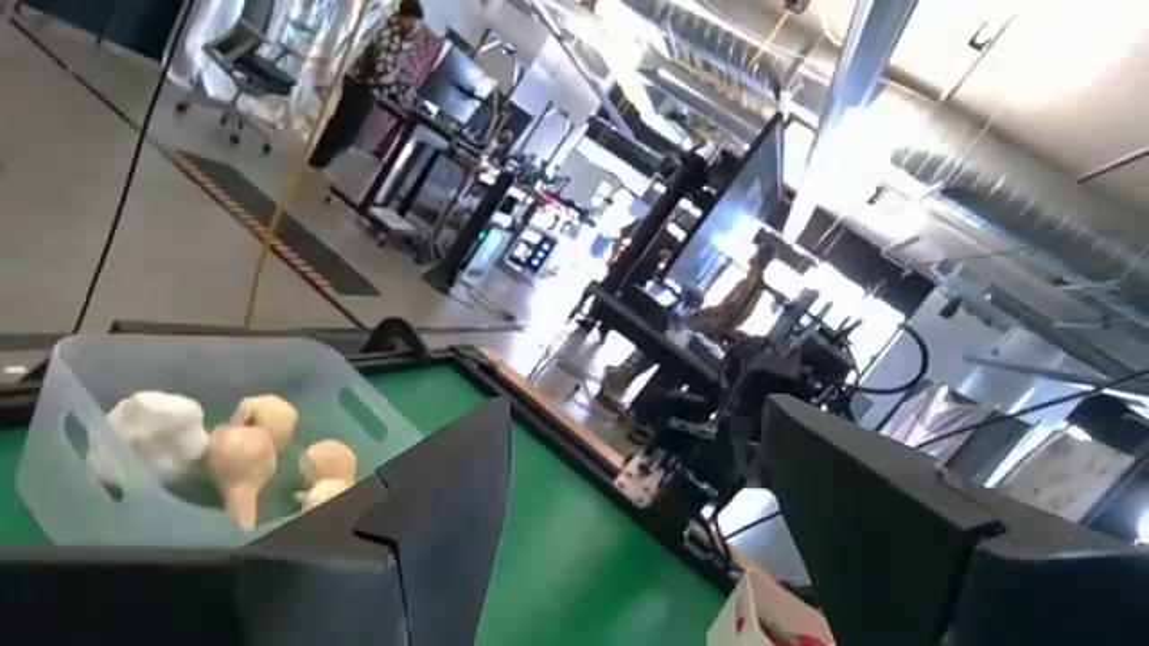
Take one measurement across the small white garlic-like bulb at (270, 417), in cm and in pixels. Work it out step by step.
Real size ≈ 4.3 cm
Opposite edges: (240, 400), (293, 431)
Size in the image = √((293 − 240)² + (431 − 400)²) = 61 px
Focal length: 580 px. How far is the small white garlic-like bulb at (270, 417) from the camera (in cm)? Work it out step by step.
Distance from the camera = focal length × real size ÷ size in the image = 580 × 4.3 ÷ 61 = 40.9 cm
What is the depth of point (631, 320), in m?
1.443
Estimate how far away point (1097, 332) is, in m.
4.425
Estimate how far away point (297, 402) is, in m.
0.470
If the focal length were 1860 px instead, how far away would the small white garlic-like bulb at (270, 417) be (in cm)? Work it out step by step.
Distance from the camera = focal length × real size ÷ size in the image = 1860 × 4.3 ÷ 61 = 131.1 cm
